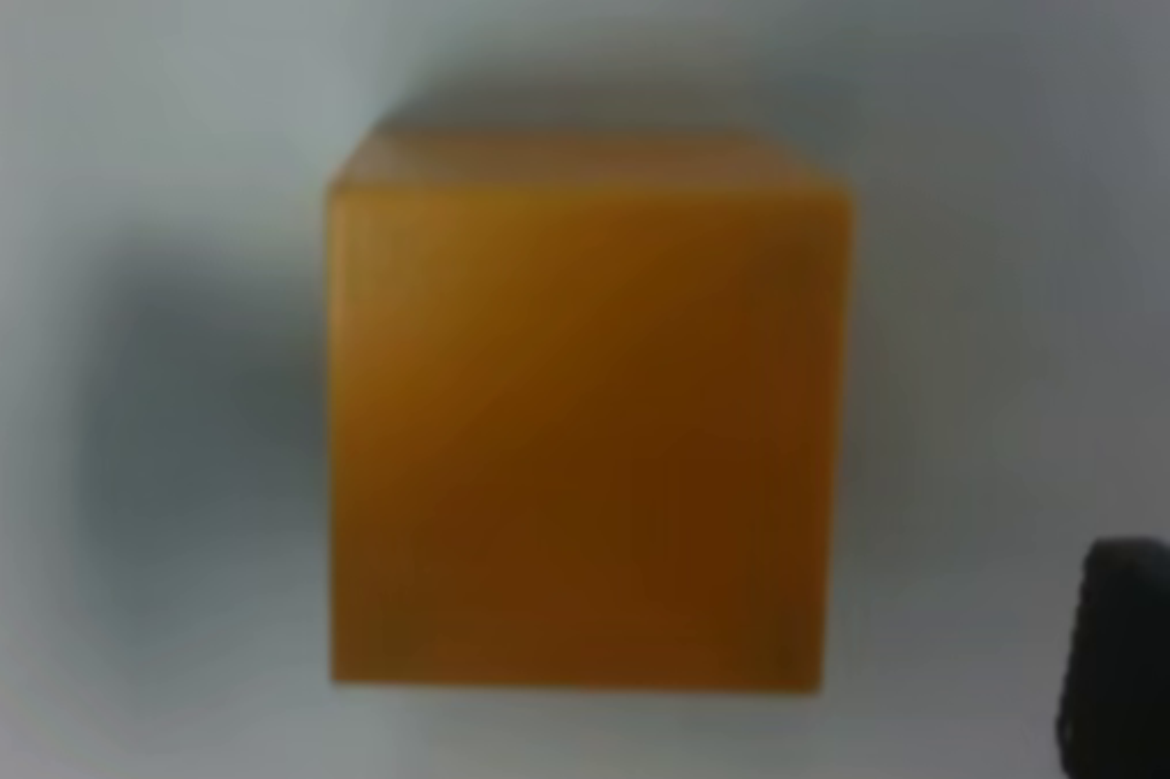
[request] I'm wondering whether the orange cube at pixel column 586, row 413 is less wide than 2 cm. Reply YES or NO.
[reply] NO
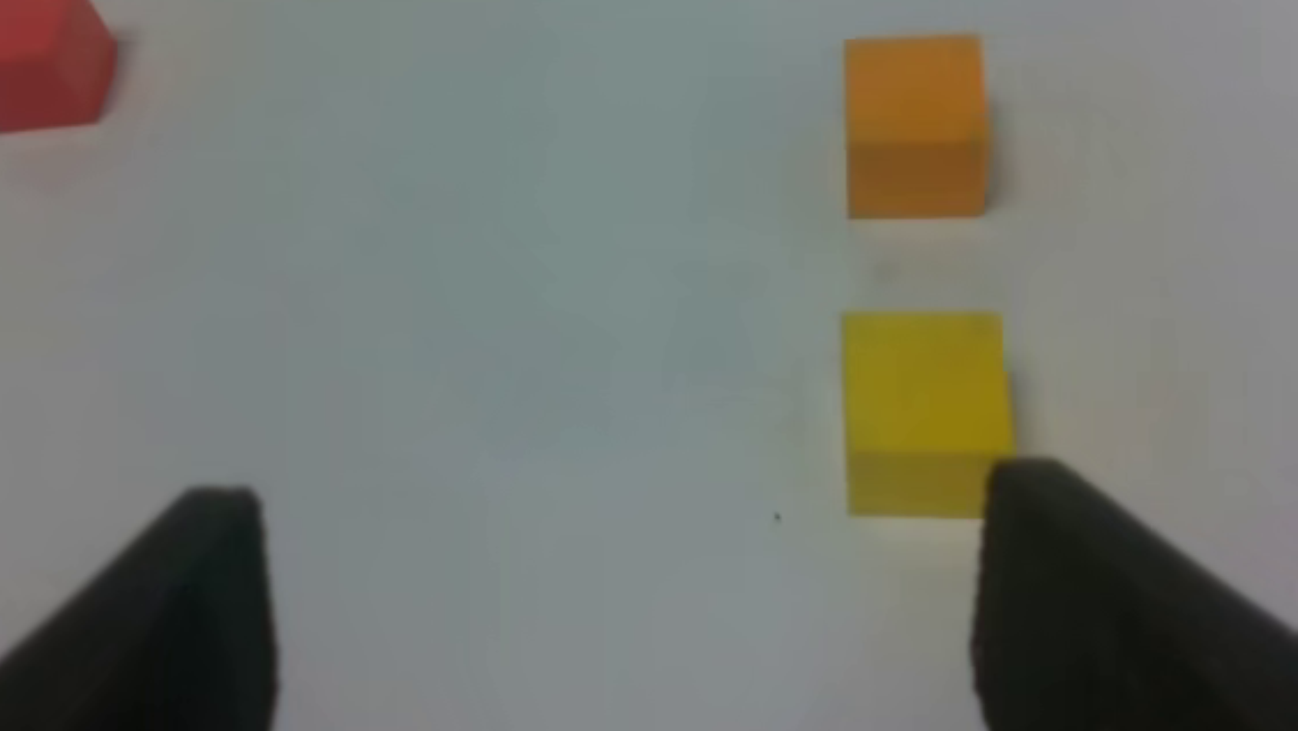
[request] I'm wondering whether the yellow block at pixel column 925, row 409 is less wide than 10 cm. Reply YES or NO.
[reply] YES
